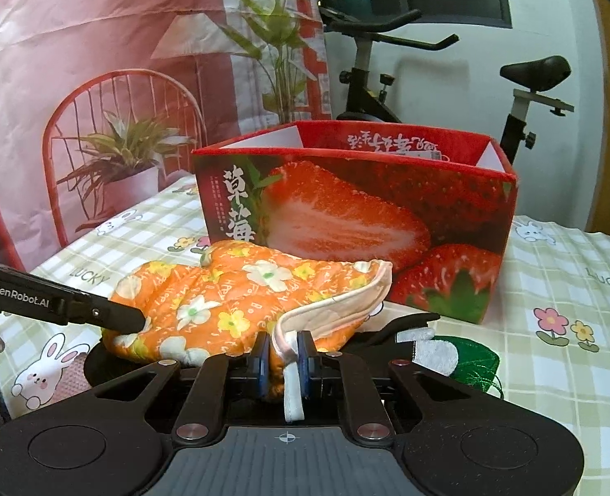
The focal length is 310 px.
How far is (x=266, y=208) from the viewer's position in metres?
0.29

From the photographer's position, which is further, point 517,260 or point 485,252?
point 517,260

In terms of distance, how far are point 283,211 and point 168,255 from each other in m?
0.19

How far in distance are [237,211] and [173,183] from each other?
497 mm

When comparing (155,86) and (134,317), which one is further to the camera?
(155,86)

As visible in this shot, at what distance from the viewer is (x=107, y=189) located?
58.7 cm

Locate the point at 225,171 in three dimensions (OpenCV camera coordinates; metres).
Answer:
(-0.079, -0.078, 0.297)

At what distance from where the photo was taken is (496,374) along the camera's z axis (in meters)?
0.18

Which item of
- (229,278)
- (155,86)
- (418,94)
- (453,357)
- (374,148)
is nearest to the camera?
(453,357)

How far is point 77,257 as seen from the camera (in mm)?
403

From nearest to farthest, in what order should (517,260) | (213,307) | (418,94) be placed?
(213,307) < (517,260) < (418,94)

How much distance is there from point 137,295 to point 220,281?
0.07 metres

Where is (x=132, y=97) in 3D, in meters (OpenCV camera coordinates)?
(-0.384, -0.355, 0.563)

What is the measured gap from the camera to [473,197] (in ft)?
0.63

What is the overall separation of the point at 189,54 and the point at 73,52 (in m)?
0.30

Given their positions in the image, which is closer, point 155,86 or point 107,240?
point 107,240

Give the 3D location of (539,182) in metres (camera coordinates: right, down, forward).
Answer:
(0.939, -0.279, 0.944)

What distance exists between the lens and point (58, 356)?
220mm

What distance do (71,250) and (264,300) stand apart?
1.535 ft

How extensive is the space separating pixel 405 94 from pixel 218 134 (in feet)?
2.92

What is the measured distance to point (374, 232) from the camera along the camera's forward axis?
0.808 ft

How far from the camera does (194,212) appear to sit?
1.663 feet

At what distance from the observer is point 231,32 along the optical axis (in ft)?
2.23
